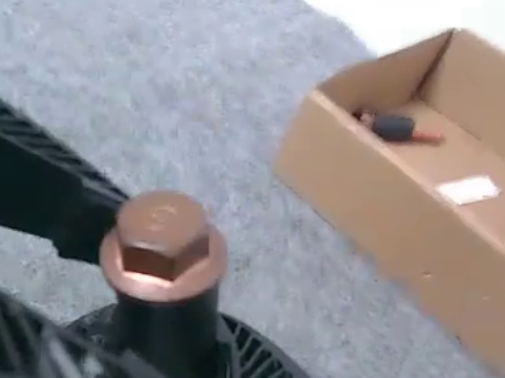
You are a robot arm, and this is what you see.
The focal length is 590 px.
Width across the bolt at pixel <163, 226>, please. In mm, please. 15 mm
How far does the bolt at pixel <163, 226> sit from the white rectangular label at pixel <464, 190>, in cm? 37.7 cm
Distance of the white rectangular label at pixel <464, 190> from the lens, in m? 0.420 m
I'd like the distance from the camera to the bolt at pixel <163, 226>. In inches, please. 3.8 in
